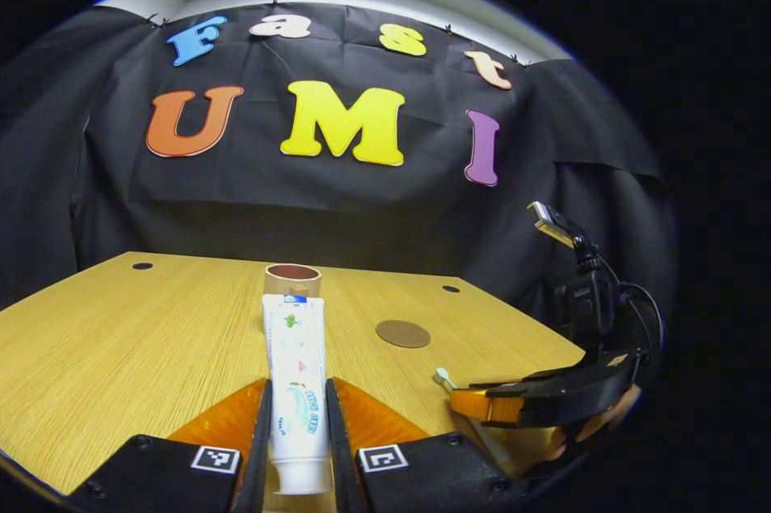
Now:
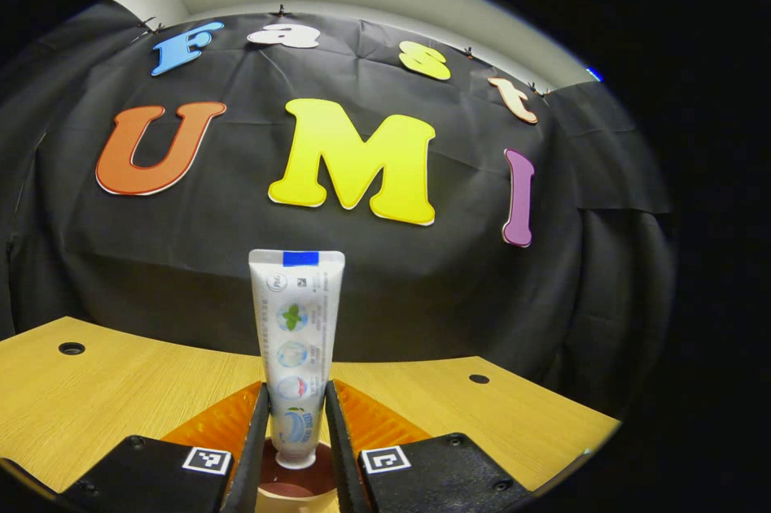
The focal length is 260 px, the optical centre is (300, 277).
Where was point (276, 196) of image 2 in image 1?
[286, 150]
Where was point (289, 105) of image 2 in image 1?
[290, 86]
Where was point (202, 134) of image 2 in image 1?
[228, 110]
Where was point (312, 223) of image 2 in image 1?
[312, 166]
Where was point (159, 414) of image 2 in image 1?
[215, 286]
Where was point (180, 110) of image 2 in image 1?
[207, 93]
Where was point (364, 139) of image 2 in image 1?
[347, 108]
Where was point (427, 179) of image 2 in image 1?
[396, 133]
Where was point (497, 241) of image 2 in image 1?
[461, 179]
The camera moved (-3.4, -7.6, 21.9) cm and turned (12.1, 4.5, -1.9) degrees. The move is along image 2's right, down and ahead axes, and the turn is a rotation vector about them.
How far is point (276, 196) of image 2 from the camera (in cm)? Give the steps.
Same point in image 1: (286, 150)
Lens distortion: too large to triangulate
Estimated depth ≈ 44.6 cm
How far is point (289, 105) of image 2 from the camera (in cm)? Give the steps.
Same point in image 1: (290, 86)
Lens distortion: too large to triangulate
Estimated depth ≈ 44.0 cm
